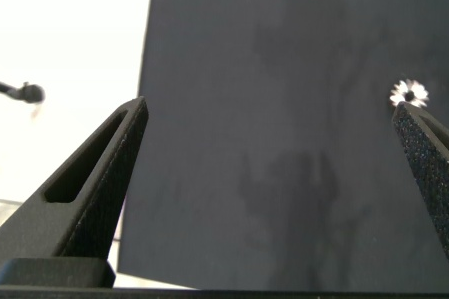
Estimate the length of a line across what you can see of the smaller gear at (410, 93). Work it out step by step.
Physical size ≈ 4.3 cm
Endpoints: (391, 93), (427, 93)
Size in pixels = 427 - 391 = 36 px
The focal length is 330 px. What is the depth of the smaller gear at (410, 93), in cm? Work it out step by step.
Distance = focal length * physical size / size in pixels = 330 * 4.3 / 36 = 39.4 cm
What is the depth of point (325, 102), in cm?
44.8
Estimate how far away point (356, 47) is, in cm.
44.6
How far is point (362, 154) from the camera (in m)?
0.435
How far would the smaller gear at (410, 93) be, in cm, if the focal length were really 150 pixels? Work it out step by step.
Distance = focal length * physical size / size in pixels = 150 * 4.3 / 36 = 17.9 cm
